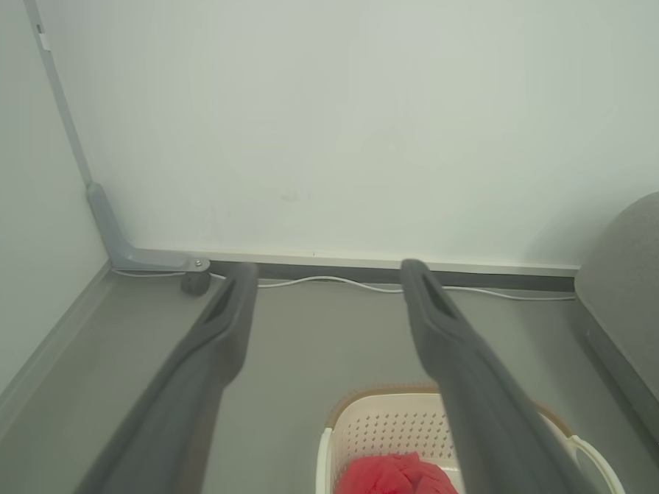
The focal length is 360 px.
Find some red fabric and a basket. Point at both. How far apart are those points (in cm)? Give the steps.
Red fabric: pixel (380, 474), depth ~ 45.4 cm
Basket: pixel (386, 421), depth ~ 47.5 cm
Difference across the image ~ 6.0 cm
Depth difference = 47.5 - 45.4 = 2.1 cm
Straight-line distance = sqrt(difference across the image**2 + depth difference**2) = sqrt(6.0**2 + 2.1**2) = 6.4 cm
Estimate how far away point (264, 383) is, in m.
0.64
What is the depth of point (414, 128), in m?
0.66
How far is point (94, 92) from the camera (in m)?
0.63
